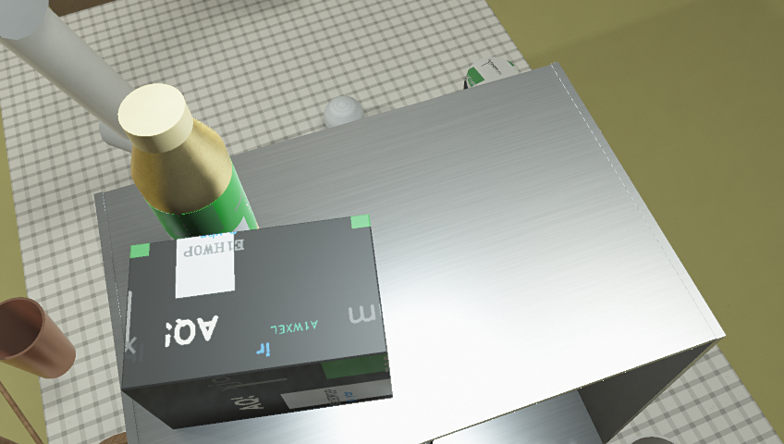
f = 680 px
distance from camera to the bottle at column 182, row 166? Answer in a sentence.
By my estimate, the bottle at column 182, row 166 is 32.2 cm from the camera.
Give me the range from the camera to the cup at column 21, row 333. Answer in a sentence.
Seen from the camera, the cup at column 21, row 333 lies at a depth of 81.4 cm.
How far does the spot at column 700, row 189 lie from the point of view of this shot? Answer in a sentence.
The distance from the camera to the spot at column 700, row 189 is 210.8 cm.
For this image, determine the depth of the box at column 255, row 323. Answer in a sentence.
Relative to the camera, the box at column 255, row 323 sits at a depth of 31.4 cm.
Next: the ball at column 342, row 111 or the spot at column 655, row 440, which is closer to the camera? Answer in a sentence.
Of the ball at column 342, row 111 and the spot at column 655, row 440, the shallower in depth is the spot at column 655, row 440.
